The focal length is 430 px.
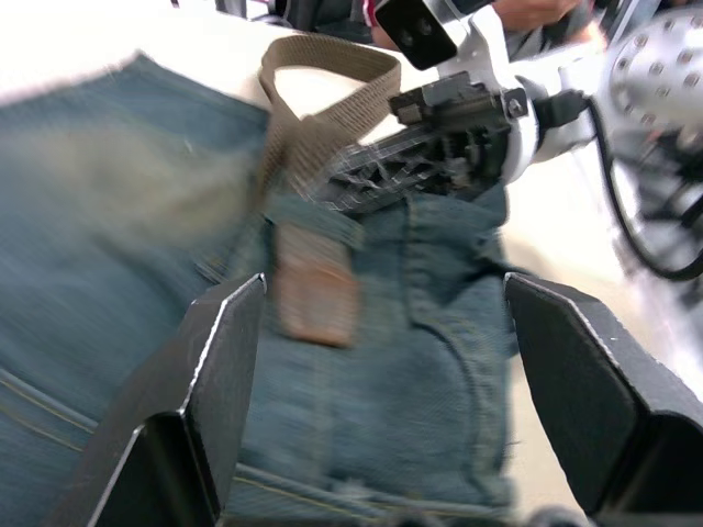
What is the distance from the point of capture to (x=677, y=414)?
0.054 metres

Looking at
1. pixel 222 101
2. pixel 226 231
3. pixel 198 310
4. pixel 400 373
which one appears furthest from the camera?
pixel 222 101

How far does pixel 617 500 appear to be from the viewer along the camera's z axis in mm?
61

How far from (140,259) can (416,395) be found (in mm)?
134

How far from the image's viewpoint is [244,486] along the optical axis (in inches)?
4.86

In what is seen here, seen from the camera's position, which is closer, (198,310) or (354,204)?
(198,310)

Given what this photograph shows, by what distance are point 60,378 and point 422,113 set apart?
0.183 m

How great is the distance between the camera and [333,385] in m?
0.156

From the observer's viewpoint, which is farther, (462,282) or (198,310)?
(462,282)

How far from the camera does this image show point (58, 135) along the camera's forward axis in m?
0.266

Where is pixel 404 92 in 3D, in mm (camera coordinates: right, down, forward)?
(25, -79, 207)

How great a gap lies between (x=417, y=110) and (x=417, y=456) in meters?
0.150

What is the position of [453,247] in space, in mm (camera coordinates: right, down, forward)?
(50, -6, 215)

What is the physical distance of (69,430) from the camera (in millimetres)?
138

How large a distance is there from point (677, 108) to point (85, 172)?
0.314 metres

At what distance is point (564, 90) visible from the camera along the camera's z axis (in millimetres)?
223

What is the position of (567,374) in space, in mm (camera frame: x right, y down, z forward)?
(36, 19, 72)

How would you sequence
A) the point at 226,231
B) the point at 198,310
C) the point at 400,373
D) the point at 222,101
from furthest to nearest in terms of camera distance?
the point at 222,101 > the point at 226,231 > the point at 400,373 > the point at 198,310

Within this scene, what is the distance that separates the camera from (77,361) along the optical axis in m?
0.154

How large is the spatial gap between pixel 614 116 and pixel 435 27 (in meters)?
0.107

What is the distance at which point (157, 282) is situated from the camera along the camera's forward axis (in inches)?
7.32

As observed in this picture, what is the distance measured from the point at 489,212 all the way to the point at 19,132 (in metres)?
0.281

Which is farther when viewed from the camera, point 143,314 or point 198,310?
point 143,314
